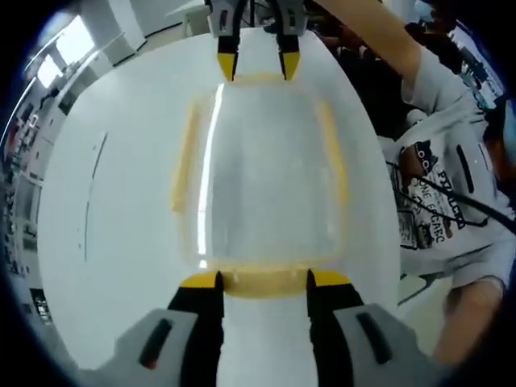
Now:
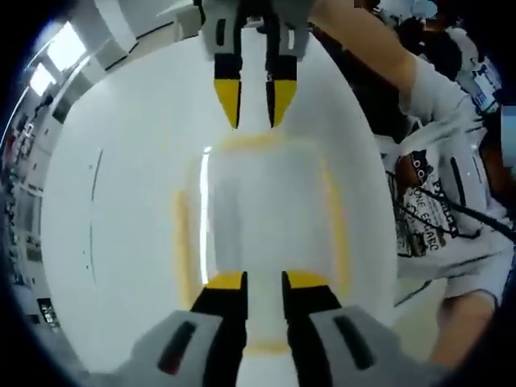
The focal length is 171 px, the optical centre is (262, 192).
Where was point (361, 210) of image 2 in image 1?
[366, 196]
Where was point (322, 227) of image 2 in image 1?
[327, 211]
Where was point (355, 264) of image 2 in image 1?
[362, 253]
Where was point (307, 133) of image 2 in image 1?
[310, 120]
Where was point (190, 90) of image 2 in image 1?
[195, 81]
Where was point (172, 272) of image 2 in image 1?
[165, 259]
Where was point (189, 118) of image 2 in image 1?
[193, 105]
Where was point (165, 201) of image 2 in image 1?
[164, 183]
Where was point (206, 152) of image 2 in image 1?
[209, 136]
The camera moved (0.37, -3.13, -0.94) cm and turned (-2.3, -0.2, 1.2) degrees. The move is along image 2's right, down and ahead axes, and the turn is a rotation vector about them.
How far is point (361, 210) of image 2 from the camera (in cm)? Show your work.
In image 1: (366, 196)
Lens distortion: too large to triangulate
Depth by eye ≈ 21.2 cm
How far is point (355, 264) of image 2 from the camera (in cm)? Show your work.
In image 1: (362, 253)
Lens distortion: too large to triangulate
Depth by eye ≈ 19.3 cm
